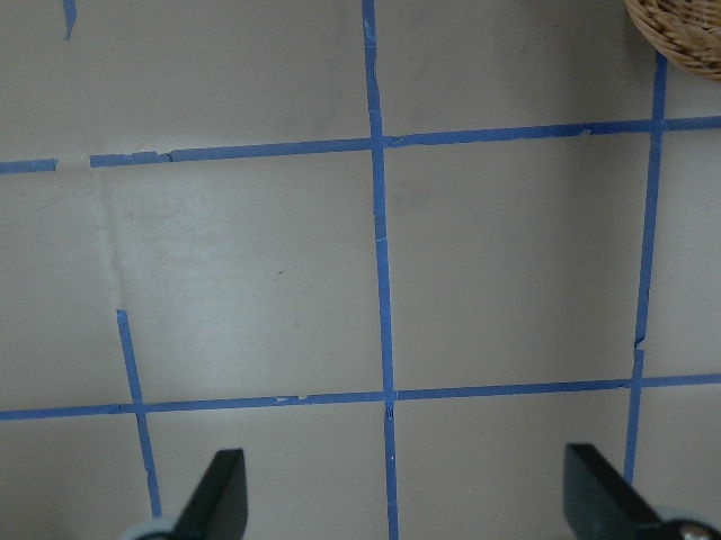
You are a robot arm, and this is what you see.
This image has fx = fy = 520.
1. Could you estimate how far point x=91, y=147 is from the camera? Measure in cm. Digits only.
44.8
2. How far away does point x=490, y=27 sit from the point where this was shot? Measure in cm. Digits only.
42.0
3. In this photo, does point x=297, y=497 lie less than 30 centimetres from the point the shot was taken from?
No
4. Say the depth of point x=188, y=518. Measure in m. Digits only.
0.111
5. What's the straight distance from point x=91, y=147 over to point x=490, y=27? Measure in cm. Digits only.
35.0
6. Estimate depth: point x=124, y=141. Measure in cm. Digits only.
44.6
